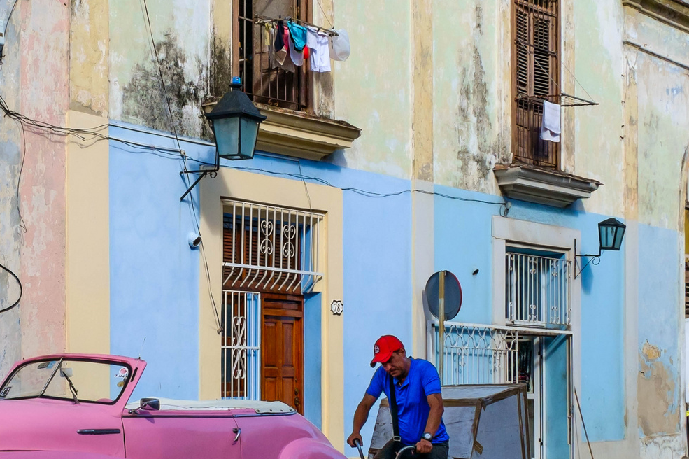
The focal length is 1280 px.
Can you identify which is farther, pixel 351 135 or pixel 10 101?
pixel 351 135

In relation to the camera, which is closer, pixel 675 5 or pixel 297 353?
pixel 297 353

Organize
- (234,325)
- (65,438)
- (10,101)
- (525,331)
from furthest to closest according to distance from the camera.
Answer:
(525,331)
(234,325)
(10,101)
(65,438)

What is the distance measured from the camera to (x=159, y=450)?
8.87 metres

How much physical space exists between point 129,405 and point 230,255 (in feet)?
18.6

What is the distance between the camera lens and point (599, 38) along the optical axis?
20.8 m

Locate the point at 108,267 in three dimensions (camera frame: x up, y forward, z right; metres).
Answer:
(-0.38, 12.71, -2.35)

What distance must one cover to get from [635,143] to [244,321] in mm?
9393

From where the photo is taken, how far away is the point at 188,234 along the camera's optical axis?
13.7 metres

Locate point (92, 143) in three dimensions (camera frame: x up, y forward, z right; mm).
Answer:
(860, 12727, -2507)

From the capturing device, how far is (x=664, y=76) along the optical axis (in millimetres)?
22432

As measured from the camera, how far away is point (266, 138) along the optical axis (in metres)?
14.6

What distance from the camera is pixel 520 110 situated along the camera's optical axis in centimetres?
1917

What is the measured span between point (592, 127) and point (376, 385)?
12739mm

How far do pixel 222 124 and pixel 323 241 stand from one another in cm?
256

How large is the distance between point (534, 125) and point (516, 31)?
1429mm

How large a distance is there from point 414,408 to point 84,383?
2.40 m

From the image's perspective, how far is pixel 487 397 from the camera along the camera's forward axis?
8.89 m

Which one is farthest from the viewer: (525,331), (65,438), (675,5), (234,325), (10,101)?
(675,5)

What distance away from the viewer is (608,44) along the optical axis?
21019mm

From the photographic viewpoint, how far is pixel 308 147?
1512 centimetres

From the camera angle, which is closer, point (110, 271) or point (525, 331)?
point (110, 271)

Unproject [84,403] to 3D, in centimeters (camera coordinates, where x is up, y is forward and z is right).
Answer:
(-119, 874, -178)
